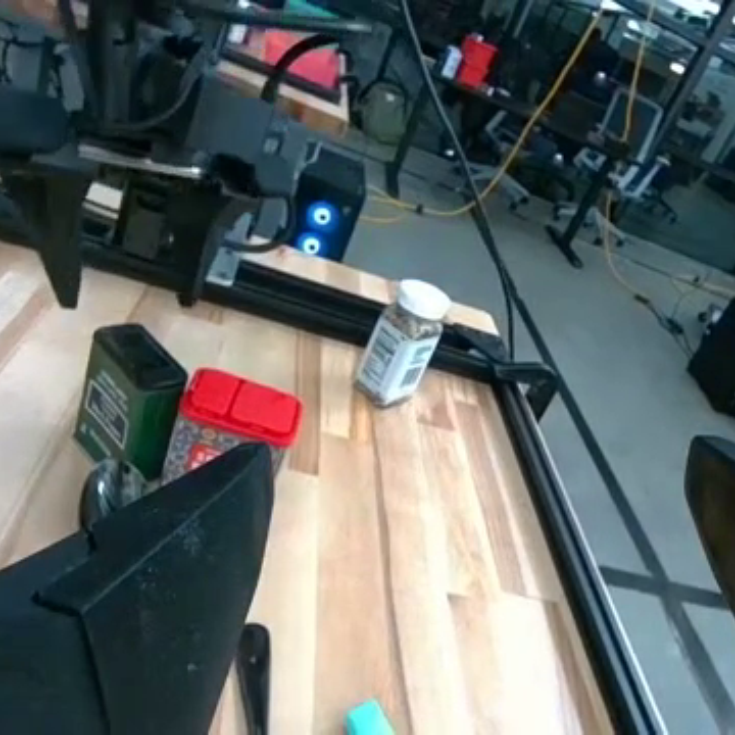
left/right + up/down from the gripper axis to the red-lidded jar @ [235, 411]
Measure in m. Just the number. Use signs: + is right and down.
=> (-0.121, 0.099)
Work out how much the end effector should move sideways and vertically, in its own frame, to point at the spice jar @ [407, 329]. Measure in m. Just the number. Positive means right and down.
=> (-0.033, 0.111)
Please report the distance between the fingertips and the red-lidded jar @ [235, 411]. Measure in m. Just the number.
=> 0.288
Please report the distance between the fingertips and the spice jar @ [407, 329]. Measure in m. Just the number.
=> 0.445
